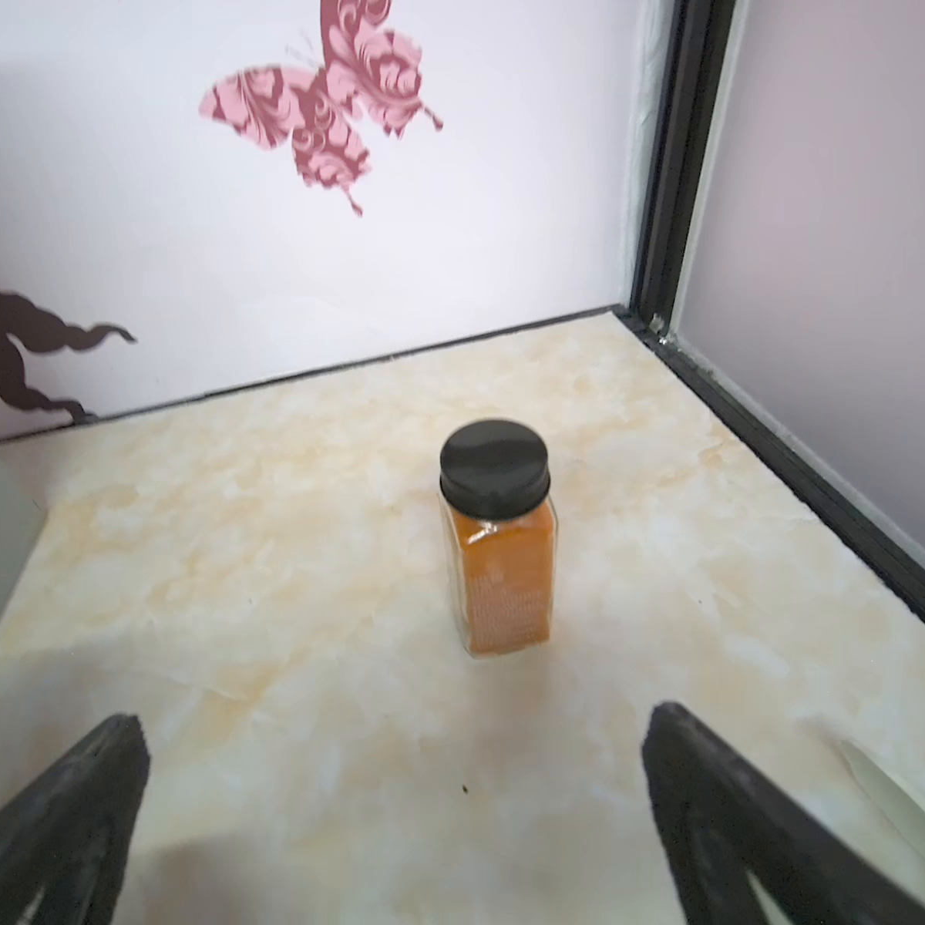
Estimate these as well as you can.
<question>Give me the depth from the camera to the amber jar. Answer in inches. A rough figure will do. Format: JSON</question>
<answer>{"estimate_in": 8}</answer>
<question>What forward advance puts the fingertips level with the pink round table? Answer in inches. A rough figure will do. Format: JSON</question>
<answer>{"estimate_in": null}</answer>
